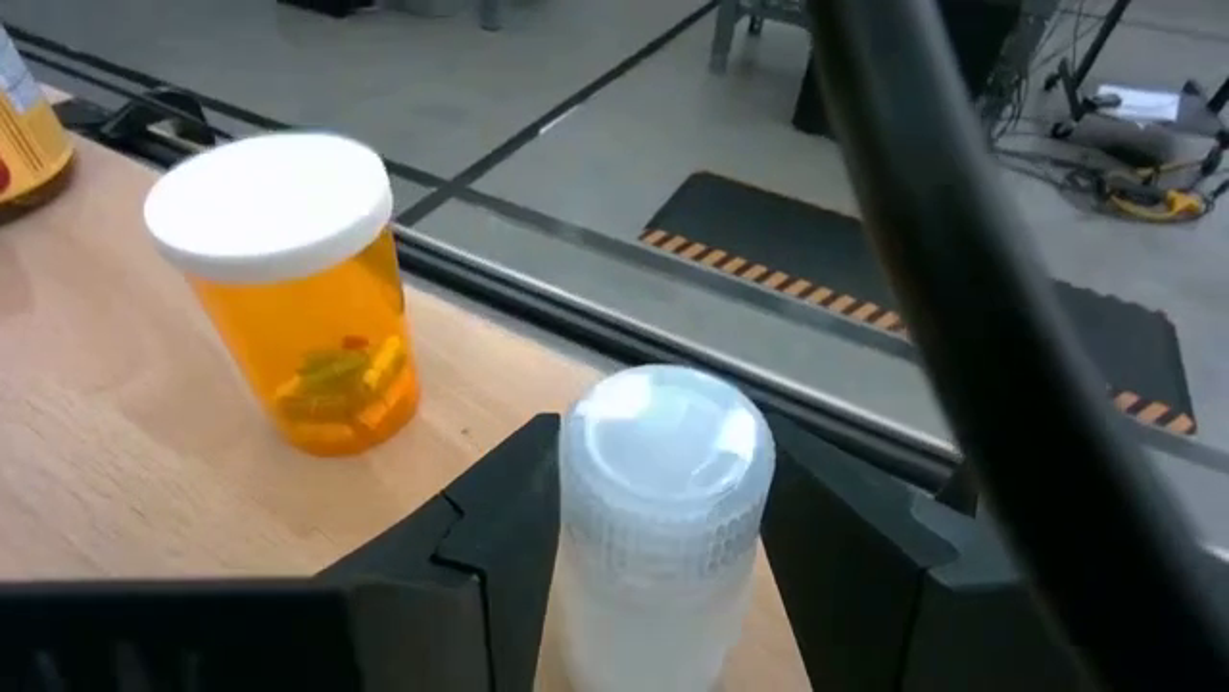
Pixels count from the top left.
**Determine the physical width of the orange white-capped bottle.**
The orange white-capped bottle: about 44mm.

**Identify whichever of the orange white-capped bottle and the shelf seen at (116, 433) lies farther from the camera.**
The shelf, by depth.

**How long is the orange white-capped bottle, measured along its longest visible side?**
My estimate is 77mm.

